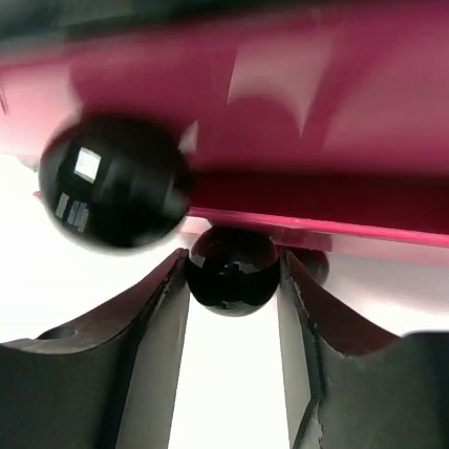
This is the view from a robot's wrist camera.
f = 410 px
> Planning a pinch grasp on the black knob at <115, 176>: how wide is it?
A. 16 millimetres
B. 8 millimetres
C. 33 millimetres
C
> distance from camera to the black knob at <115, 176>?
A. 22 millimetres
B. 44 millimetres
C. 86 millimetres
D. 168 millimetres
C
